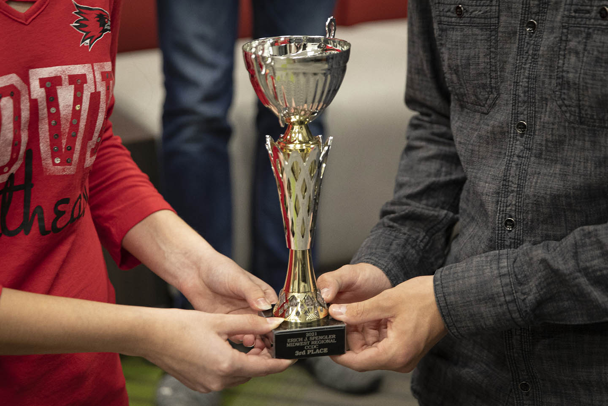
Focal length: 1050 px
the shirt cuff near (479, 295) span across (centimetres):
8
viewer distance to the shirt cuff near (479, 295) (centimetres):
103
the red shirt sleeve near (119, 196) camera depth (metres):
1.15
